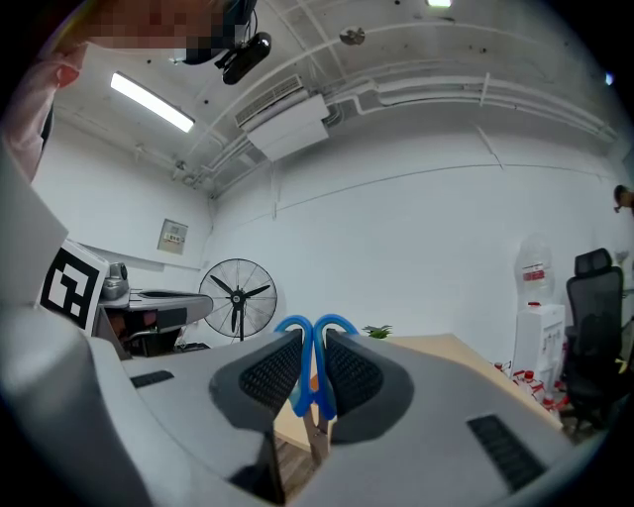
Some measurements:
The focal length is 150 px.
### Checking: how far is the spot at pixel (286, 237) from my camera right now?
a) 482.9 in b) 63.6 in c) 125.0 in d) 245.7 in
b

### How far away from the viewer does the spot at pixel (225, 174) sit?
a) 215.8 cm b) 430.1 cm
a

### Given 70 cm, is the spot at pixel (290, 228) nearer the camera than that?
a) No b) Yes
a

